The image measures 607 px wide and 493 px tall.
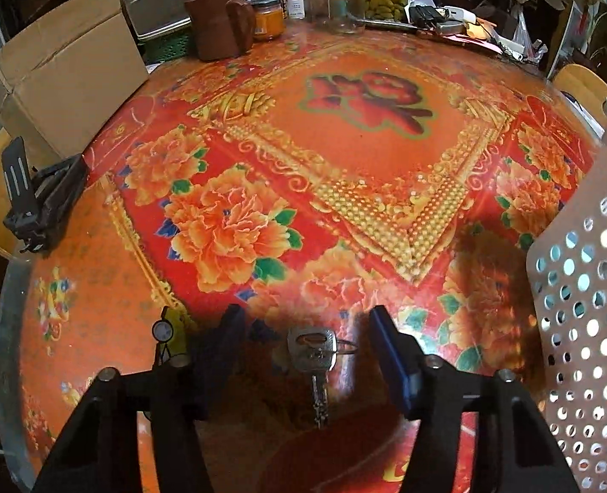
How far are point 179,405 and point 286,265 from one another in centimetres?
10.3

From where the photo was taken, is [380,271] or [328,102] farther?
[328,102]

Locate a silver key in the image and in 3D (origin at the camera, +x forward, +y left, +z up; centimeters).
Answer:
[313,357], at (11.9, -0.5, -5.4)

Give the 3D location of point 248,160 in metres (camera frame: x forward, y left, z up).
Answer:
(0.192, 0.042, 0.066)

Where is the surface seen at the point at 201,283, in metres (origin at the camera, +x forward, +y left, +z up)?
(0.150, 0.062, -0.023)

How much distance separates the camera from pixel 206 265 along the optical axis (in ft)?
0.511

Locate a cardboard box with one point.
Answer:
(66, 67)

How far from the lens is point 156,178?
7.66 inches

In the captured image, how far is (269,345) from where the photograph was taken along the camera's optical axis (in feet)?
0.434

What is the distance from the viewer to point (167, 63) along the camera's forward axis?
334mm

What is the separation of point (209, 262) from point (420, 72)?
32.3 centimetres

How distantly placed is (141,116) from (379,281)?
1.064 ft

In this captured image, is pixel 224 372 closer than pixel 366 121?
Yes

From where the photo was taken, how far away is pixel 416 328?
0.129 m

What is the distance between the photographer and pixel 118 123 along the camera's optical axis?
0.834 ft

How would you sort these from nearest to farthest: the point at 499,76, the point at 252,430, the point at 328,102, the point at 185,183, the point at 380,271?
the point at 252,430 → the point at 380,271 → the point at 185,183 → the point at 328,102 → the point at 499,76

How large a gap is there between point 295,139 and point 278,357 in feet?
0.529

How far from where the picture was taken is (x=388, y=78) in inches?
9.60

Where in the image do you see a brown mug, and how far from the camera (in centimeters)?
(220, 25), 25.1 centimeters

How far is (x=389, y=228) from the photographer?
0.158 metres
